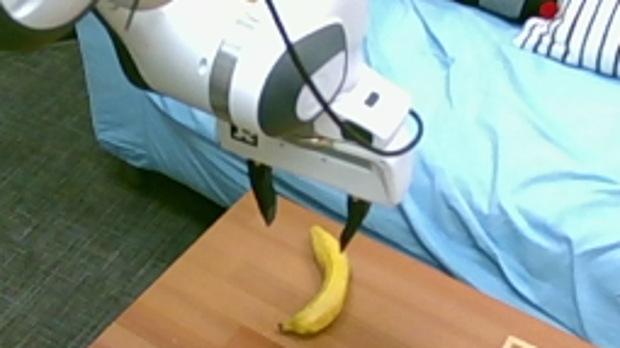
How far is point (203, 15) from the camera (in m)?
0.781
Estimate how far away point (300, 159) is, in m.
0.961
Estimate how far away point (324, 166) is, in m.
0.951
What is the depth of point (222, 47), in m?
0.766
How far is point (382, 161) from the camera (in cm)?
90.0
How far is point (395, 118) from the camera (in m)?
0.876
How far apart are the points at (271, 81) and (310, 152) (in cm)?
20.6
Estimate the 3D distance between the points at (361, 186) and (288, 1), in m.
0.237
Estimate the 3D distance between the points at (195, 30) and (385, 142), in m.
0.204
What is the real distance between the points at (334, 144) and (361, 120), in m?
0.064
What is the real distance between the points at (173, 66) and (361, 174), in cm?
23.5
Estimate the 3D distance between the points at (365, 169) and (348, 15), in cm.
17.3
